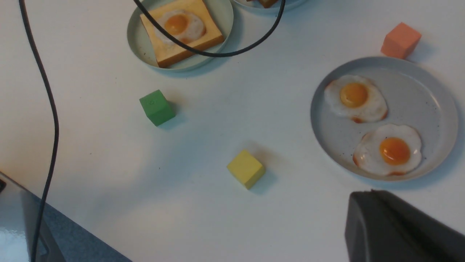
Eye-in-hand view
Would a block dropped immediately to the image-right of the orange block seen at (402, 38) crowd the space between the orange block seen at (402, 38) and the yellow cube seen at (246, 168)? no
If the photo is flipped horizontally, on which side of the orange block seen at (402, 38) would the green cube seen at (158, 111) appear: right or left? right
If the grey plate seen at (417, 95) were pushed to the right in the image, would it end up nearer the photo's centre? no
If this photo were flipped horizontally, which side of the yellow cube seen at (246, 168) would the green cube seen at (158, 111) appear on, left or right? right
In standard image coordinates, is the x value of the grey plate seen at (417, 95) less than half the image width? no
